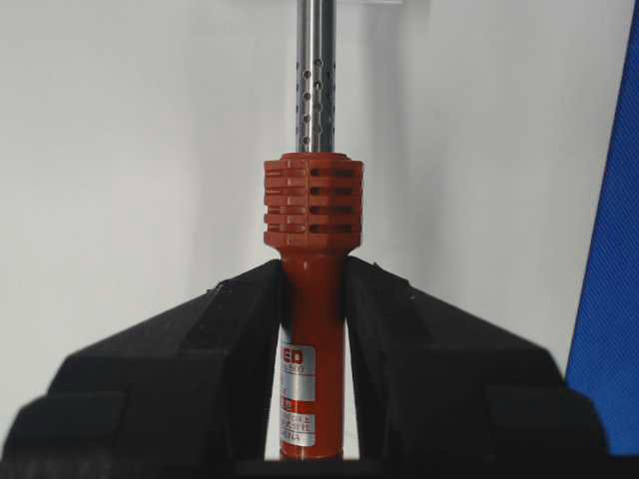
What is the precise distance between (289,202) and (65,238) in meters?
0.091

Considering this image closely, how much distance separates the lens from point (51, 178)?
0.199m

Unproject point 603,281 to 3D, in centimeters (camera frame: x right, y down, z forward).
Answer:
(10.7, 1.2, 24.0)

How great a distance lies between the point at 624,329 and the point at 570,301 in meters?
0.030

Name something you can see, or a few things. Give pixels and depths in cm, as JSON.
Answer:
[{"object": "red-orange handle", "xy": [312, 300], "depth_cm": 15.4}]

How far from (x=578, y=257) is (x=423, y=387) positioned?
0.175 meters

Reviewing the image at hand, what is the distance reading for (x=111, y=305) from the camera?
0.214 m

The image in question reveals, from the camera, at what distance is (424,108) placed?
0.677ft

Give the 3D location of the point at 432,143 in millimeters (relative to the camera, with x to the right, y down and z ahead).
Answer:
(38, -34, 210)

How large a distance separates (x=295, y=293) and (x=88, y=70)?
0.314 feet

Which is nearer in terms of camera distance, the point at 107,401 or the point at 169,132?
the point at 107,401

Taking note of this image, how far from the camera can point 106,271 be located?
210 mm

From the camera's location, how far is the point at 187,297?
0.217 metres

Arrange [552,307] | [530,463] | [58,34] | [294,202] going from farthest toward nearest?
[552,307] > [58,34] > [294,202] > [530,463]

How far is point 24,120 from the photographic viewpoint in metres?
0.193

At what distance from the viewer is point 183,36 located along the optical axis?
19.1 centimetres

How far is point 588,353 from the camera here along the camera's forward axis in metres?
0.249

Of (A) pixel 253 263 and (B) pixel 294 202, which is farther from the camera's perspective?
(A) pixel 253 263
